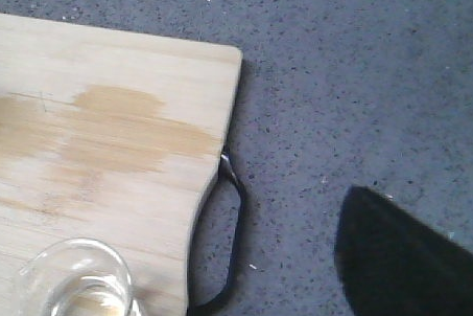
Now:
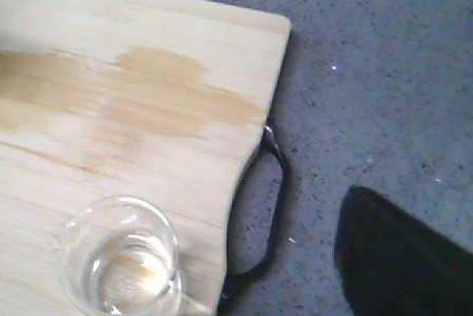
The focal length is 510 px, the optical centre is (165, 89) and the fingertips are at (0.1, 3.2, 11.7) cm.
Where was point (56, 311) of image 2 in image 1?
out of view
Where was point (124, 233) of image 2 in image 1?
[81, 275]
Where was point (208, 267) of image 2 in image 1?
[169, 301]
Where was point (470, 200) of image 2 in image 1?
[420, 213]
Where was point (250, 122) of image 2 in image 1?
[207, 153]
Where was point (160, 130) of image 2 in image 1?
[118, 166]
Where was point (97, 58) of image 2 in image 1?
[55, 99]
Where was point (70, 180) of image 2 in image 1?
[29, 224]
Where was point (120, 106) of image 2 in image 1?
[78, 145]
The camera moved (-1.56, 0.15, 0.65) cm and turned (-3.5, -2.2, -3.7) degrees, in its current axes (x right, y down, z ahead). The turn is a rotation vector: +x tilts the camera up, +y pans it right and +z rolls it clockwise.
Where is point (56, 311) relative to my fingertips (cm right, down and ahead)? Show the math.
Same point in image 1: out of view, so can't triangulate
Depth by eye ≈ 25.1 cm
Right of the camera = (x - centre x) · depth / focal length = (56 - 165) · 25.1 / 510 = -5.4 cm
Down from the camera = (y - centre y) · depth / focal length = (311 - 89) · 25.1 / 510 = 10.9 cm
From the fingertips = (right, down, depth) - fingertips = (-5.4, 10.9, 25.1) - (0.1, 3.2, 11.7) = (-5.5, 7.7, 13.4) cm
Would closing now pinch that exact spot? no
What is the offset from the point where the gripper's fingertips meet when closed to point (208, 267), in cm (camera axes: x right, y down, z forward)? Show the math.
Same point in image 1: (169, 301)
Lens distortion: small
Corrected for the turn = (169, 301) rotated by (3.5, 2.2, 3.7) degrees = (176, 266)
Disparity in x = 176 - 208 = -32 px
Pixels from centre = 176 - 165 = 11 px
Depth = (focal length · move right - pixels from centre · move ahead) / disparity = (510 · (-1.56) - 11 · 0.65) / (-32) = (-795.6 - 7.15) / (-32) = -802.75 / (-32) = 25.1 cm
Right of the camera = (x - centre x) · depth / focal length = (208 - 165) · 25.1 / 510 = 2.1 cm
Down from the camera = (y - centre y) · depth / focal length = (267 - 89) · 25.1 / 510 = 8.8 cm
From the fingertips = (right, down, depth) - fingertips = (2.1, 8.8, 25.1) - (0.1, 3.2, 11.7) = (2.0, 5.6, 13.4) cm
Would closing now pinch that exact spot? no
